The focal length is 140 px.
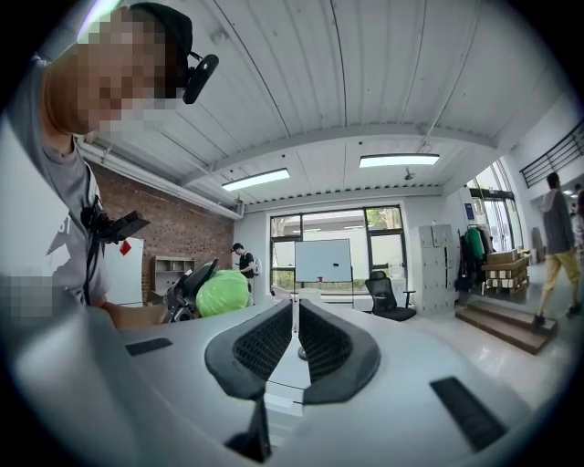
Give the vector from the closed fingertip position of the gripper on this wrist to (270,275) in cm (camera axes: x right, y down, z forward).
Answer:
(-60.9, 115.7, 362.1)

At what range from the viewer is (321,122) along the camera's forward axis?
4.524 ft

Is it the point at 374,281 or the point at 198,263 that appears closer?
the point at 374,281

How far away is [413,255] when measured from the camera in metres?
2.399

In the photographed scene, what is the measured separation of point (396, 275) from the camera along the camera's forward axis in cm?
228.4

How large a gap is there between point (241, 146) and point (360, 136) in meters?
1.589

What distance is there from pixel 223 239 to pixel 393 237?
174.69 inches

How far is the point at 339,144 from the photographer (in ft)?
5.602

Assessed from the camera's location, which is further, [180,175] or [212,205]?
[212,205]

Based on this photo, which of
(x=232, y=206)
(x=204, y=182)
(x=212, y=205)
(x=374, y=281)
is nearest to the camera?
(x=374, y=281)

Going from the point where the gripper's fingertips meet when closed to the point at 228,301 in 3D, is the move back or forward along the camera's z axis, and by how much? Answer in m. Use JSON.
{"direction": "forward", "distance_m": 0.076}

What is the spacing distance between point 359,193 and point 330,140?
1.962 m

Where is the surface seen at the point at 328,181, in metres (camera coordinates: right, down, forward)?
(0.744, -1.067, 2.755)

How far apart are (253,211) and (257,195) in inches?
23.83

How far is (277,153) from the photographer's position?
5.516 feet

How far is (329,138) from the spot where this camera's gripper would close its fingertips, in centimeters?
183.4

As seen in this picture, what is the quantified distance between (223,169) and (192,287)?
2.231m

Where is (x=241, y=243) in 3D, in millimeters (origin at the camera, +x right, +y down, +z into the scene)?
(-1492, 304, 3869)

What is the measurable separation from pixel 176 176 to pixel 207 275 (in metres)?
3.222

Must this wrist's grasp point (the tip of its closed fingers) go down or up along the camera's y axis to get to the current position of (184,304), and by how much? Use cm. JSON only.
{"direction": "down", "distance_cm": 7.6}

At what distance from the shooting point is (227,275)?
8.42 inches

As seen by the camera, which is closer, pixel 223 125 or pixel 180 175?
pixel 223 125

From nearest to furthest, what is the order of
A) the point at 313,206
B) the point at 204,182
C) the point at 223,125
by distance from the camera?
the point at 223,125 → the point at 204,182 → the point at 313,206

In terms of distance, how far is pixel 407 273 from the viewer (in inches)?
105.18

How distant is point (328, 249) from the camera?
282.4 centimetres

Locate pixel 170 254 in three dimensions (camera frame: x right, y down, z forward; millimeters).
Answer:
(-2337, 426, 2110)

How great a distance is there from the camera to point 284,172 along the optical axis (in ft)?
6.062
